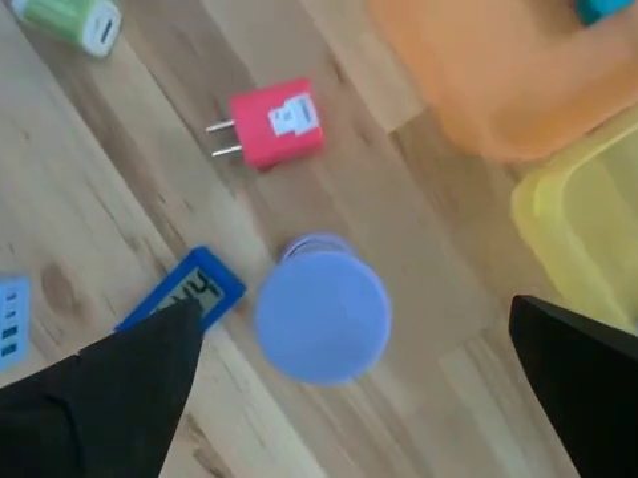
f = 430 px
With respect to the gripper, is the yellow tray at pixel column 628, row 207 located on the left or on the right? right
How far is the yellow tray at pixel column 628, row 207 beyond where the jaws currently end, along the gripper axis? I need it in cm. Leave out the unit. 12.9
